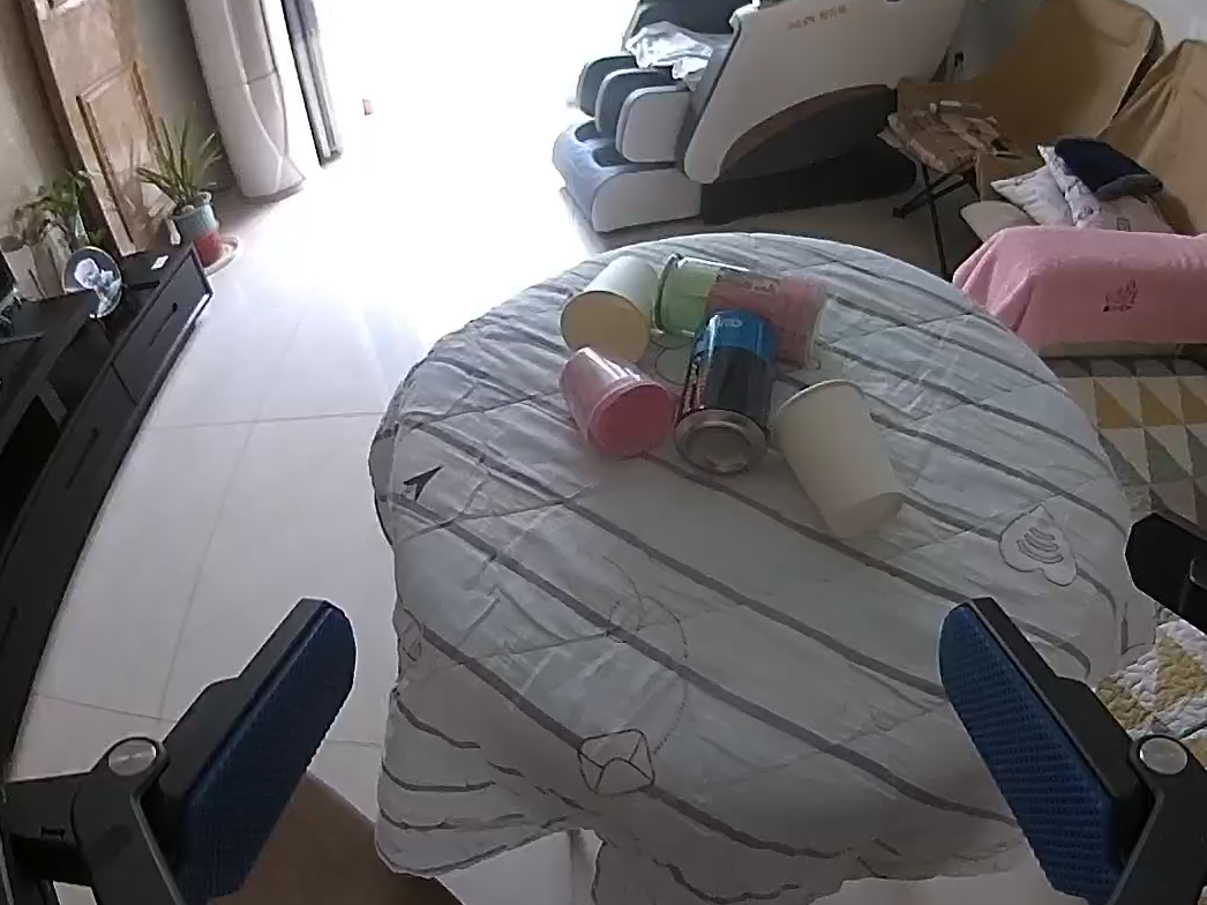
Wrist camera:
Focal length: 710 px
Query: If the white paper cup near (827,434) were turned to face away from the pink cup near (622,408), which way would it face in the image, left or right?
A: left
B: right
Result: B: right
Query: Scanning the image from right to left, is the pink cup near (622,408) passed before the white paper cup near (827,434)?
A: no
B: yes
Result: A: no
